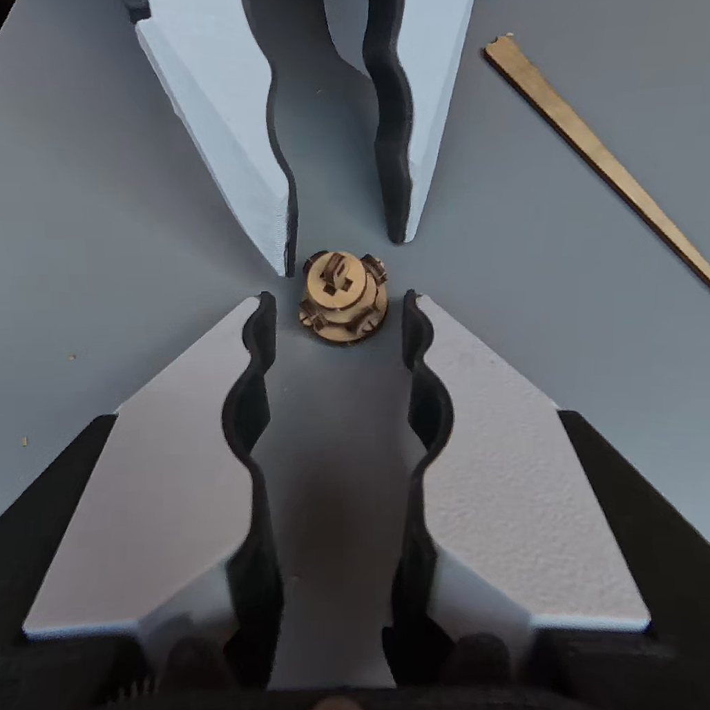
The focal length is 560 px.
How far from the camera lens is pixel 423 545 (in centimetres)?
7.3

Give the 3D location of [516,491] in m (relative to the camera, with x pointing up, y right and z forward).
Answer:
(-0.019, 0.023, 0.080)

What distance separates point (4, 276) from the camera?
17.1cm

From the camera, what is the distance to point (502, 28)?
0.588 feet

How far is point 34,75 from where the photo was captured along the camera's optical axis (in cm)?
19.2

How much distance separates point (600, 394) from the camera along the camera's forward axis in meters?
0.146

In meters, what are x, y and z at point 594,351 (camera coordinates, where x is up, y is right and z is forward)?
(0.001, 0.063, 0.149)

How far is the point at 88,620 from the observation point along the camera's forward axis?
6.3cm

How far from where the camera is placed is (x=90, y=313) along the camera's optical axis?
6.51 inches

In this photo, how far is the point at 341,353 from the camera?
155 millimetres

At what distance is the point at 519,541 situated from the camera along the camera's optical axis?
73 mm

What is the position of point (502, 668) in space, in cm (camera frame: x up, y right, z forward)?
(-3.3, 1.5, 5.9)
